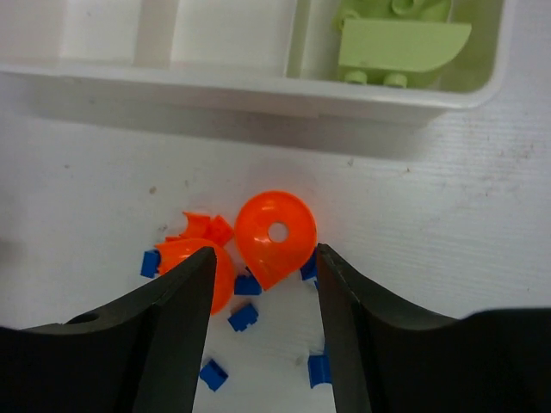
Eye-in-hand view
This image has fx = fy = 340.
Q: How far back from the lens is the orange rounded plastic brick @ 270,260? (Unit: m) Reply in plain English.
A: From where the picture was taken, the orange rounded plastic brick @ 270,260 is about 0.20 m away.
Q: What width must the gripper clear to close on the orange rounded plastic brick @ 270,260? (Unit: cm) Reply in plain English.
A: The width across the orange rounded plastic brick @ 270,260 works out to 5 cm.
